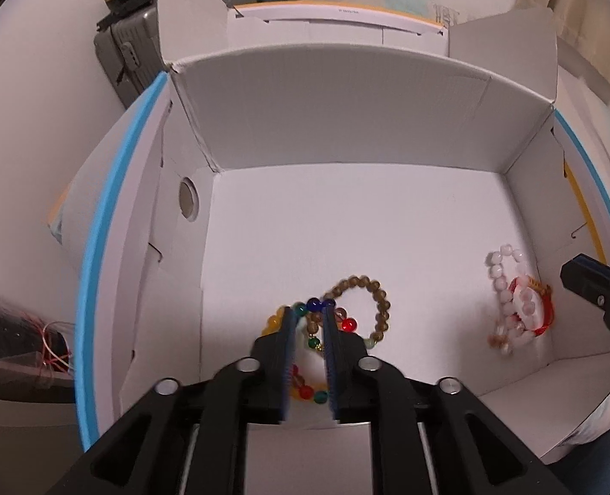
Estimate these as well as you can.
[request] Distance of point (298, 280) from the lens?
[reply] About 7.7 inches
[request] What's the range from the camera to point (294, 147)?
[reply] About 8.6 inches
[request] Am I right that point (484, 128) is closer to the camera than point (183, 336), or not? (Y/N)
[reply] N
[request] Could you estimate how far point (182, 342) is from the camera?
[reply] About 6.0 inches
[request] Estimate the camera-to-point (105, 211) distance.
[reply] About 3.5 inches
